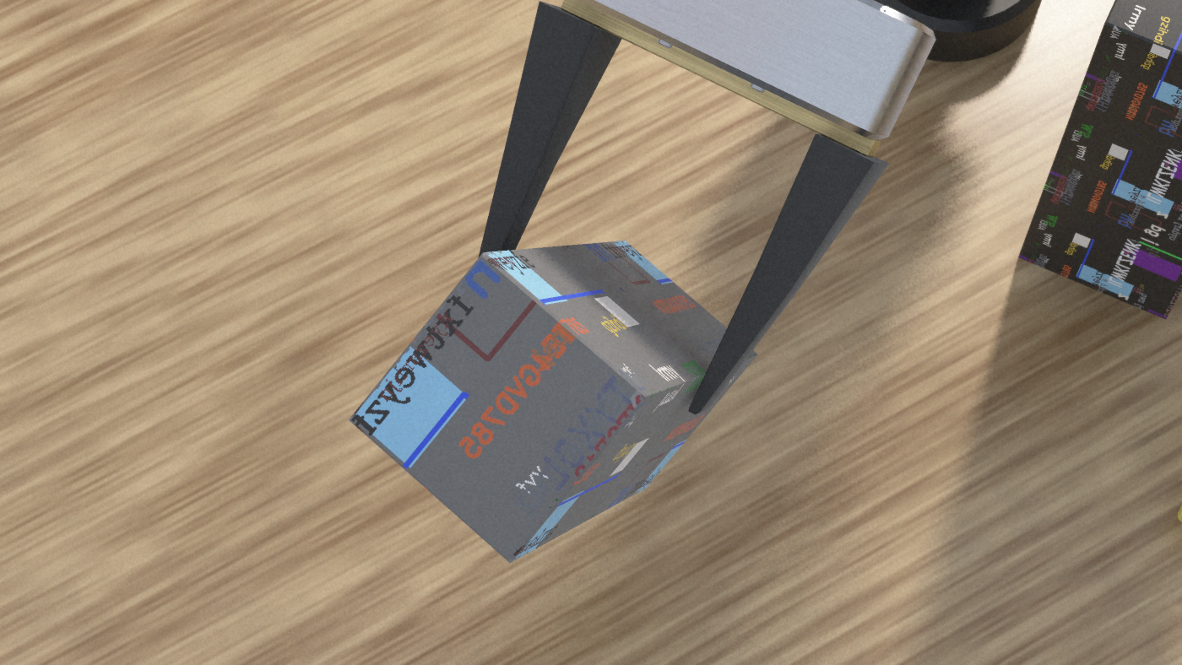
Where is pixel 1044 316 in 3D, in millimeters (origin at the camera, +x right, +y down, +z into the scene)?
(201, -7, 1117)

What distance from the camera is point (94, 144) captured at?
1152 mm

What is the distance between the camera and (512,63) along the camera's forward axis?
1168 millimetres

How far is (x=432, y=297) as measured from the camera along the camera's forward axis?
1.122 meters

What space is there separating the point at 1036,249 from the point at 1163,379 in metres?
0.079

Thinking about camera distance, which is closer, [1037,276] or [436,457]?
[436,457]

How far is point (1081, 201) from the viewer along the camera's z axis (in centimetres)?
105.8

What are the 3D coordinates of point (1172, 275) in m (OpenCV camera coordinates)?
(0.249, -0.024, 1.078)

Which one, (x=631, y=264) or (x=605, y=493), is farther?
(x=631, y=264)

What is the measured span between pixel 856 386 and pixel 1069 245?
0.111 m

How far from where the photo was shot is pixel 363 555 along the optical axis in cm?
107.5

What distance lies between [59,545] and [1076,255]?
45.7 centimetres

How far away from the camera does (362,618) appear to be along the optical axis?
1.064 metres

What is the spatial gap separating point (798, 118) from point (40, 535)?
42.3 cm

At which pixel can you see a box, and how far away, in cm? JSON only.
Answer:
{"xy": [546, 389], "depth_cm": 76.0}

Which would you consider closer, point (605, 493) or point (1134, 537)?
point (605, 493)

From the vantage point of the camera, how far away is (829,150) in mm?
815

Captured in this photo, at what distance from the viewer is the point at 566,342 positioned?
75.7cm
